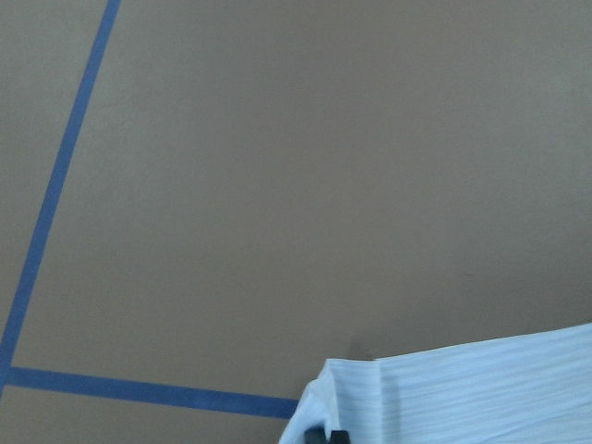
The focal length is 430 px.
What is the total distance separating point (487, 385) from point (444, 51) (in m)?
0.208

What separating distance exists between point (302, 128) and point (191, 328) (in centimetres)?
13.9

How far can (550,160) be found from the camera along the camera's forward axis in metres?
0.256

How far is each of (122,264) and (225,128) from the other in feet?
0.348

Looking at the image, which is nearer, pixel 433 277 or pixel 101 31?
pixel 433 277

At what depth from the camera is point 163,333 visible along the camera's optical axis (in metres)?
0.242

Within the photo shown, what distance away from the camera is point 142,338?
0.242 meters

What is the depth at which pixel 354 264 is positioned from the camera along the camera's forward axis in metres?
0.246

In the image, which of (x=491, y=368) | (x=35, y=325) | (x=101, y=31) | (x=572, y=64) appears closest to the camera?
(x=491, y=368)

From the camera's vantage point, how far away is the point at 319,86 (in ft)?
0.932

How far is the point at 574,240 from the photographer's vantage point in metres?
0.240

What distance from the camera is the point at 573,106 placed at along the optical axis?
0.266m

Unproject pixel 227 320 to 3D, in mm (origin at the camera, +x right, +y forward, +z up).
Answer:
(-39, 242, -54)

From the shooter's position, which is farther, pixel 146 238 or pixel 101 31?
pixel 101 31

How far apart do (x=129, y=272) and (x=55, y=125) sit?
120mm

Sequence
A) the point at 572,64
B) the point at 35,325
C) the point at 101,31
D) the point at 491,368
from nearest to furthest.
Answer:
the point at 491,368
the point at 35,325
the point at 572,64
the point at 101,31

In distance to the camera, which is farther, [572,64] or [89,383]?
[572,64]

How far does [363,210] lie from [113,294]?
6.08 inches

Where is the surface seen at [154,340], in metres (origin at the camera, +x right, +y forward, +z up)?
(-0.079, 0.241, -0.065)

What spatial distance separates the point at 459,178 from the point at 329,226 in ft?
0.271

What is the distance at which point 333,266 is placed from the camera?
0.808ft

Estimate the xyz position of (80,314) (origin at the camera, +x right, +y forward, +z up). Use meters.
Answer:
(-0.125, 0.249, -0.052)

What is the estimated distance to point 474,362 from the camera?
224 millimetres
